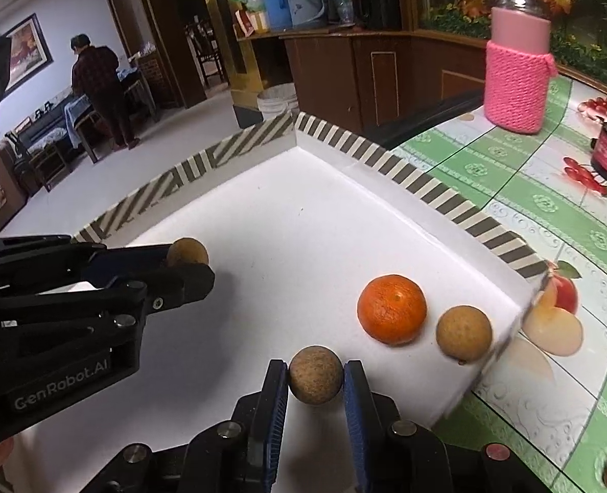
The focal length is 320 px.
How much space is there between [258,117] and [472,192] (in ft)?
6.769

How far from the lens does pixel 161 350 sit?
16.0cm

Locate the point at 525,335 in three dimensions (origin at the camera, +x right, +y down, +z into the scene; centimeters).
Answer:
(12.2, 4.5, 13.6)

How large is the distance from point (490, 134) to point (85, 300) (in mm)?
374

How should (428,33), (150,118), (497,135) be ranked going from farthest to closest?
(150,118)
(428,33)
(497,135)

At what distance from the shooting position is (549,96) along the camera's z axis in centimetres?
32.7

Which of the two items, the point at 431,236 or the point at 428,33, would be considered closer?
the point at 431,236

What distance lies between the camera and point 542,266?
0.125 m

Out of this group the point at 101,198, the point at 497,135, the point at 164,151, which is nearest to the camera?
the point at 497,135

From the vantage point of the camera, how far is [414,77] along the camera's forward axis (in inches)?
45.92

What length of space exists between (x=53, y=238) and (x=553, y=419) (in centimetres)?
27.3

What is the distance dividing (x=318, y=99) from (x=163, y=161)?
4.621ft

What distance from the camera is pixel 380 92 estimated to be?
125.9 centimetres

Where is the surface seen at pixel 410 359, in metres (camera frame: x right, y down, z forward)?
(0.052, 0.054, 0.138)

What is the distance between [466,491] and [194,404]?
13.0 cm

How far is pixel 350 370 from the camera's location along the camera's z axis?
106 millimetres

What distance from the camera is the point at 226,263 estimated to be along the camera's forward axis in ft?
0.640

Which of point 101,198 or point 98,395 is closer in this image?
point 98,395

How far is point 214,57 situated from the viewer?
361.5 centimetres

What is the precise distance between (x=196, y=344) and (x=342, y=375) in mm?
87

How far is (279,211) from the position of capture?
220 mm

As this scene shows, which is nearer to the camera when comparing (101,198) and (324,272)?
(324,272)

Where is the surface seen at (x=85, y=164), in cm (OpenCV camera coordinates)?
(-251.1, -103.7, 292.1)
